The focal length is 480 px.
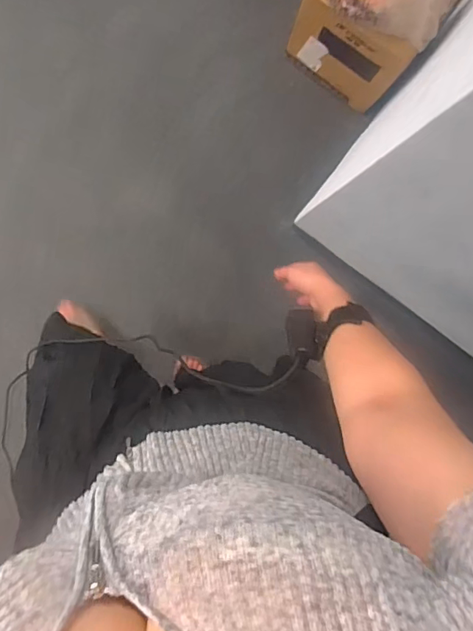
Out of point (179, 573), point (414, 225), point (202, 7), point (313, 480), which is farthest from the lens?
point (202, 7)

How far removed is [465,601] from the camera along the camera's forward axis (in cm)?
21.5

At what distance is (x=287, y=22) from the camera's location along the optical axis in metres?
1.38

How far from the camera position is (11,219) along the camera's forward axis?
142.2cm

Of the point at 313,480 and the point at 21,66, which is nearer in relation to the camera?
the point at 313,480

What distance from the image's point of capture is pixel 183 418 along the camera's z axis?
46.5cm

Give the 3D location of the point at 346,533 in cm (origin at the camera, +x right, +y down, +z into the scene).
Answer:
(5.2, 10.3, 24.9)

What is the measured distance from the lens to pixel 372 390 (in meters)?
0.45

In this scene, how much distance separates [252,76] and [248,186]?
33.7 centimetres

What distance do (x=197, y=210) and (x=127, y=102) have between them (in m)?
0.40

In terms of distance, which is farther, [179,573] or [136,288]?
[136,288]

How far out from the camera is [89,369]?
2.421ft

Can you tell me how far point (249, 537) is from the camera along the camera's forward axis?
9.55 inches

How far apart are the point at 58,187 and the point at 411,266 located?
3.387 feet

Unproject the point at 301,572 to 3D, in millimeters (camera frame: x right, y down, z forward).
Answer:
(28, 111, 229)

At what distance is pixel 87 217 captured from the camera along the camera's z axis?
141.1cm

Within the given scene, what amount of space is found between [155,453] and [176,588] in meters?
0.20

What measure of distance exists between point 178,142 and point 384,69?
0.60 meters

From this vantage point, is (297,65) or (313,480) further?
(297,65)

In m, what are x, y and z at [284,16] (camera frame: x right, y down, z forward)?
(0.148, -0.916, 1.374)

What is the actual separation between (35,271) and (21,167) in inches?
12.78

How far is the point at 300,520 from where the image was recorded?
9.77 inches

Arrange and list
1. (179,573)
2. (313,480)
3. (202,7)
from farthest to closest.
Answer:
(202,7), (313,480), (179,573)
